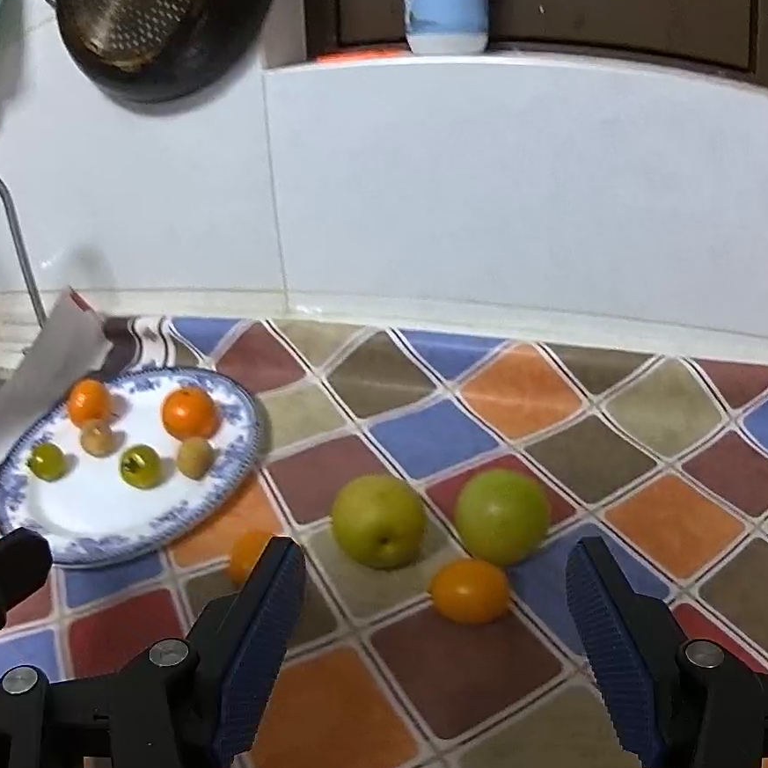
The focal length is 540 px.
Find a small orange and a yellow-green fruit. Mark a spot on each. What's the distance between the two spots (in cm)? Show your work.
Small orange: pixel (469, 591), depth ≈ 23.9 cm
Yellow-green fruit: pixel (376, 515), depth ≈ 25.9 cm
Difference across the image ≈ 5.5 cm
Depth difference = 25.9 − 23.9 = 2.0 cm
Total distance = √(difference across the image² + depth difference²) = √(5.5² + 2.0²) = 5.9 cm
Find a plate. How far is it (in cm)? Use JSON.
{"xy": [92, 519], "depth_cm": 29.8}
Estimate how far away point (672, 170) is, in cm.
32.3
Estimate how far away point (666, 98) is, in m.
0.296
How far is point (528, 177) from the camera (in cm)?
35.1
